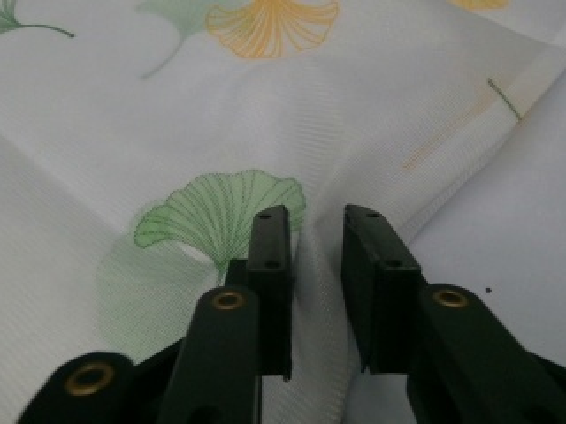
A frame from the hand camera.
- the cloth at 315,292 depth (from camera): 9.4 centimeters
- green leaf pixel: 218,207
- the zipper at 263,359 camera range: can't see any zipper
